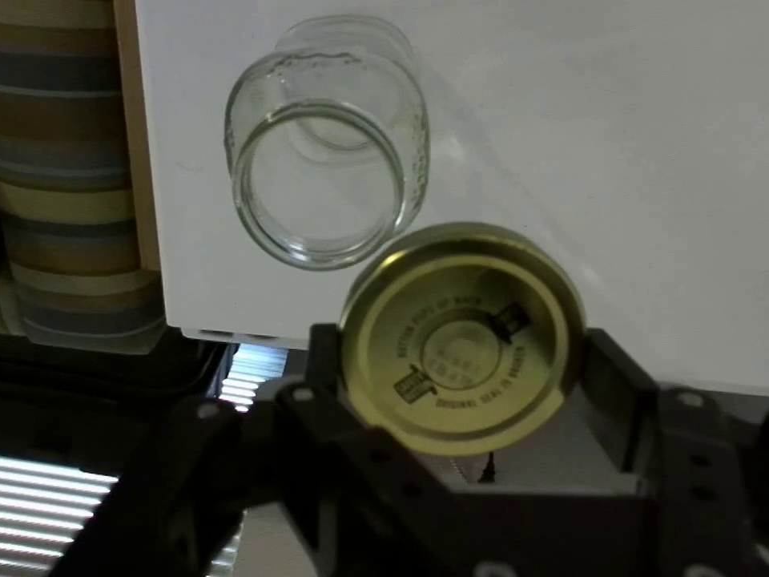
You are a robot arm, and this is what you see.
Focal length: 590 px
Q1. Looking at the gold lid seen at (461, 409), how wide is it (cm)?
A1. 6.2 centimetres.

